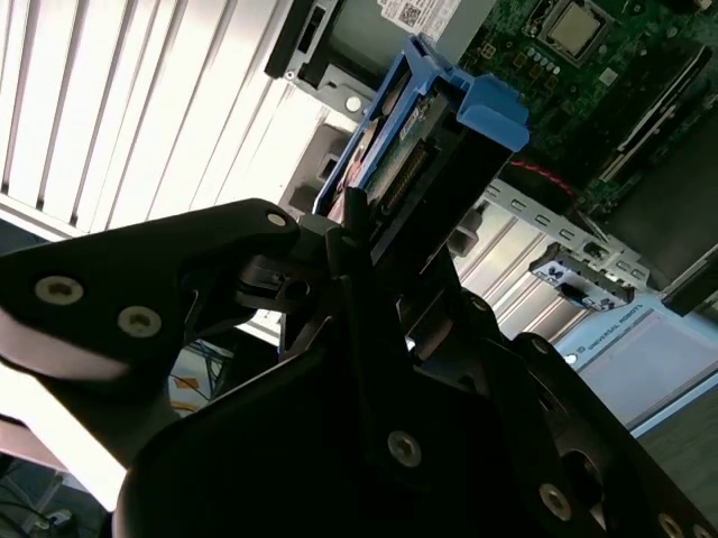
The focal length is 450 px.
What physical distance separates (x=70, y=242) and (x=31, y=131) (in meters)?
0.516

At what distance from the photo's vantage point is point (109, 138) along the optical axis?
18.58 inches

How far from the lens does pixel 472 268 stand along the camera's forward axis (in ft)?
1.748

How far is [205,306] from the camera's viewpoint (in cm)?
10.0

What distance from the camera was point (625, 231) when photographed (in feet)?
1.434

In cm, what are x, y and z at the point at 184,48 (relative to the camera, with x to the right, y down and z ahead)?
(-16.6, -20.9, 42.1)

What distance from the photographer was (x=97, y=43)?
0.421 metres

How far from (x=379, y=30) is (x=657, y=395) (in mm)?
607

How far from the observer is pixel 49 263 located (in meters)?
0.071

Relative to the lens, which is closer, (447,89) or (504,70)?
(447,89)

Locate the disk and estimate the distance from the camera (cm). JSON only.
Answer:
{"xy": [410, 151], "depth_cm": 13.4}

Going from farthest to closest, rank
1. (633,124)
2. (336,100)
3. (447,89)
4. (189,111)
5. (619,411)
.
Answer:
(619,411) > (189,111) > (633,124) > (336,100) > (447,89)

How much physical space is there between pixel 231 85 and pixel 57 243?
0.408 metres

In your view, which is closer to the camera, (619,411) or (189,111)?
(189,111)

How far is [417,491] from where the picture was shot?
6.2cm

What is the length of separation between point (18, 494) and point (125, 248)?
278.4 cm

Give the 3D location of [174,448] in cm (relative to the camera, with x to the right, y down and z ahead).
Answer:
(-2.4, 2.4, 5.9)

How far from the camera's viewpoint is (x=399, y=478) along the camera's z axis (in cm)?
6.2
